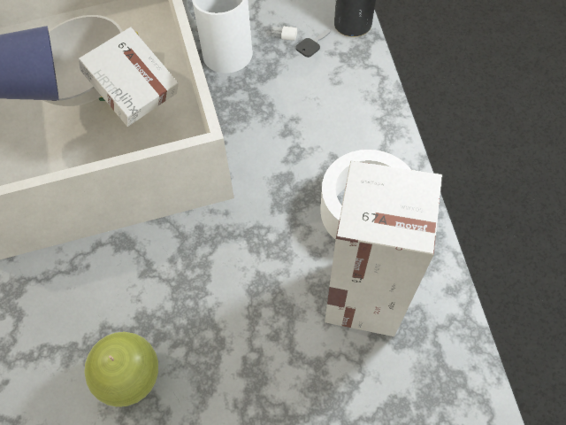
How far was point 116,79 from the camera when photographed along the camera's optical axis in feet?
2.112

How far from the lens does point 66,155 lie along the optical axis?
0.730 meters

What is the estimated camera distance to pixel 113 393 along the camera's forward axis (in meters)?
0.534

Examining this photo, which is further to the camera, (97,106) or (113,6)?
(113,6)

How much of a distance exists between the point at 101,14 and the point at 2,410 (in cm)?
56.8

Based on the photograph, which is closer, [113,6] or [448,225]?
[448,225]

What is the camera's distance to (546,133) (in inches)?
69.29

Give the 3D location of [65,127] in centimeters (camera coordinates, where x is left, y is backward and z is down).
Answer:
(28.7, -75.2, -11.2)

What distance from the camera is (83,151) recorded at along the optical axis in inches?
28.82

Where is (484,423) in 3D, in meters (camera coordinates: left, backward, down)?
(-0.192, -0.569, 0.202)

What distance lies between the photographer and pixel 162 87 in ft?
2.151

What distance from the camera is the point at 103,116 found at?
759 mm

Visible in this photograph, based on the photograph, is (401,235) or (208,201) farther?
(208,201)

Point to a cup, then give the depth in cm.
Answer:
[7,66], 60.8 cm

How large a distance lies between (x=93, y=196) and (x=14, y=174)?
6.89 inches

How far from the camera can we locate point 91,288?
2.111 ft

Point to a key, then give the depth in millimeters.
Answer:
[310,44], 812 millimeters

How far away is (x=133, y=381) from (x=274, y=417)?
0.143 m

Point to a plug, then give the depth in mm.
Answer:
(285, 33), 812 mm

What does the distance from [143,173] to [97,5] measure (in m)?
0.399

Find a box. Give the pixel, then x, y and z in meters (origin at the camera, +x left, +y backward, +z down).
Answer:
[128, 76], at (0.174, -0.648, -0.153)
